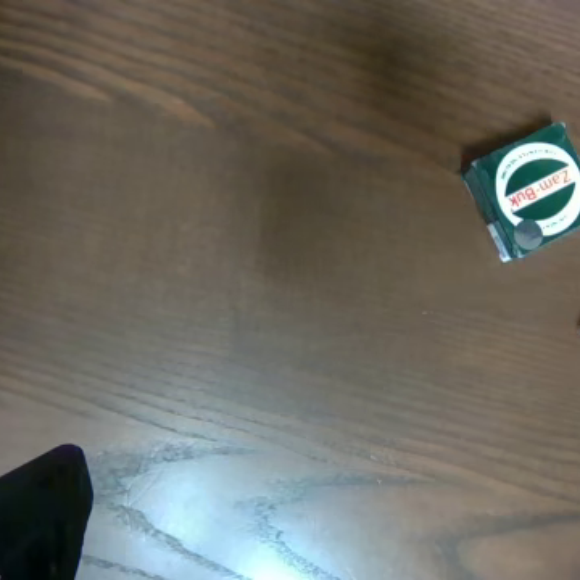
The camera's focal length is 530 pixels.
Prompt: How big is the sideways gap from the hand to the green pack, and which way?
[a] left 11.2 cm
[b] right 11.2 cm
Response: b

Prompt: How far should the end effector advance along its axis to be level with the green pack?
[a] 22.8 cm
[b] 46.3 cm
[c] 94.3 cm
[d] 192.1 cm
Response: a

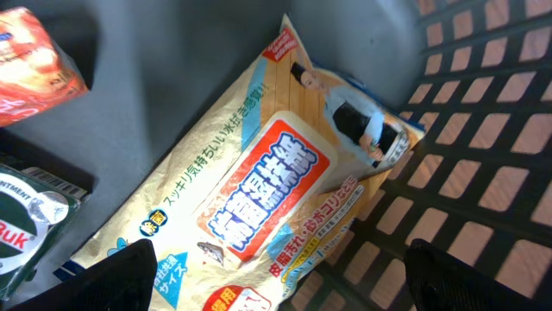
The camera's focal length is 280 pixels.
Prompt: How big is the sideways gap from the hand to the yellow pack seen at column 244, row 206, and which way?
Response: Left 2.0 cm

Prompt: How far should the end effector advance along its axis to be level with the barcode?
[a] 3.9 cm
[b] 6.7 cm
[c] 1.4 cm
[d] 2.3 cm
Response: b

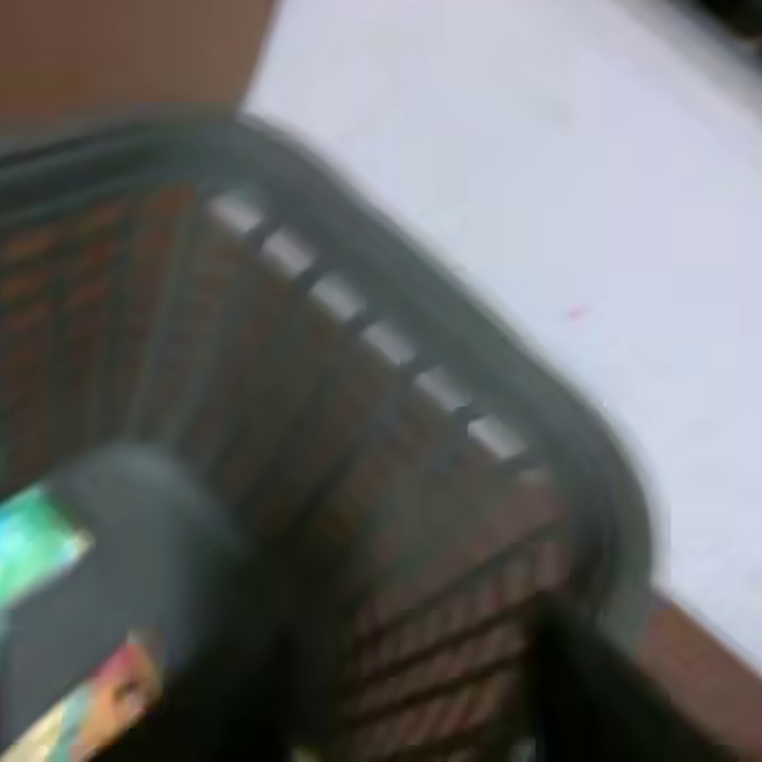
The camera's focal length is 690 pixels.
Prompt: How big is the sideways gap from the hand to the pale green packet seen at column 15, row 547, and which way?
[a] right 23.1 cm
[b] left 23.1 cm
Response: b

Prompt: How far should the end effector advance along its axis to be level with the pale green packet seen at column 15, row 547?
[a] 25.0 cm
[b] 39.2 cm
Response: a

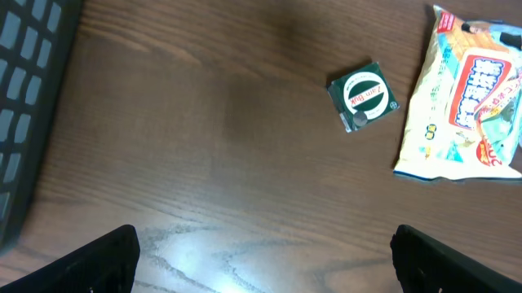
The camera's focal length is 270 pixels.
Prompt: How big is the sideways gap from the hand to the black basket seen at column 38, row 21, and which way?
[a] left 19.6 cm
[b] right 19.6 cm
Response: a

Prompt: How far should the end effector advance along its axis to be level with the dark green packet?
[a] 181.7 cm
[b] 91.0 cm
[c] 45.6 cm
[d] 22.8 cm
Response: d

